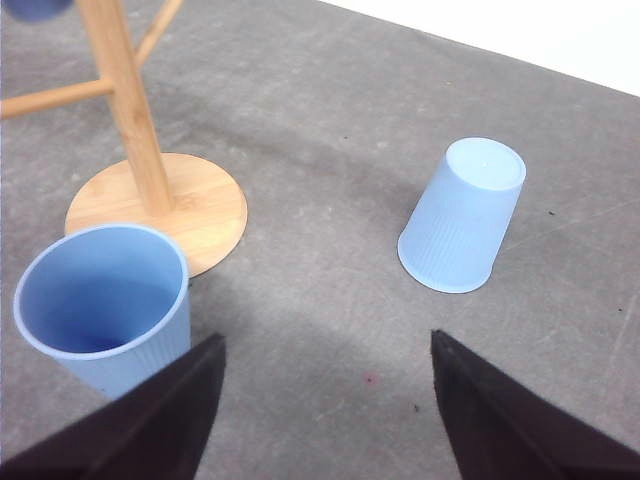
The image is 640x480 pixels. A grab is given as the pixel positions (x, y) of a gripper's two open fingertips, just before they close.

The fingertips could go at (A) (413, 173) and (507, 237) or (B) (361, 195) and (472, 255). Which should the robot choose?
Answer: A

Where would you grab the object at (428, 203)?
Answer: [[415, 178], [524, 222]]

